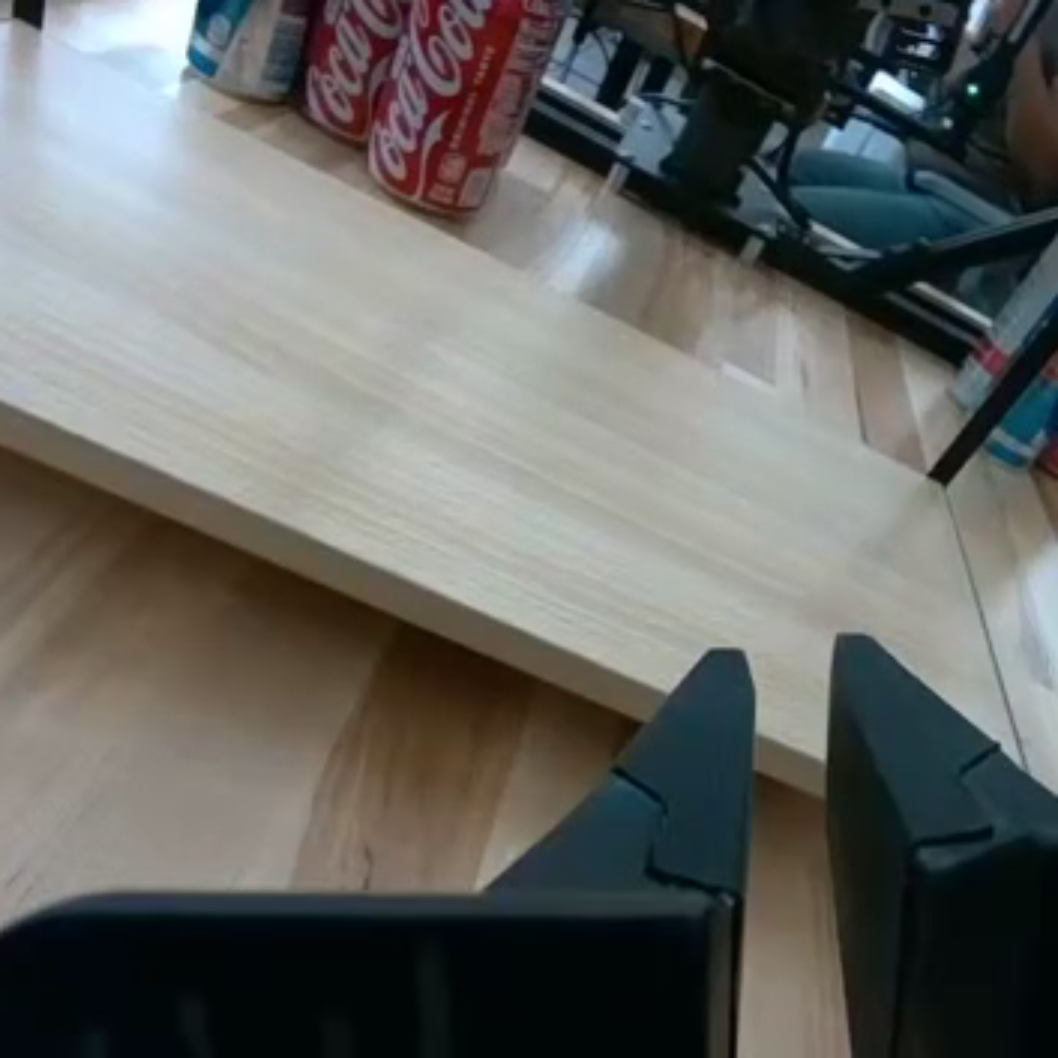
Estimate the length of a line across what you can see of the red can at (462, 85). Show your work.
True size ≈ 6.8 cm
Edge pixels: (396, 62), (526, 107)
Size in the image = √((526 - 396)² + (107 - 62)²) = 138 px
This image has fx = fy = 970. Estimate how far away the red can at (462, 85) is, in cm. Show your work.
Distance from the camera = focal length × true size / size in the image = 970 × 6.8 / 138 = 47.8 cm
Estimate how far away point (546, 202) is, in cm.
59.6
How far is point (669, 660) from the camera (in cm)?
25.3
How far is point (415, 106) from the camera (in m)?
0.495
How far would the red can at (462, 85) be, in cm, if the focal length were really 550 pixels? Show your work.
Distance from the camera = focal length × true size / size in the image = 550 × 6.8 / 138 = 27.1 cm
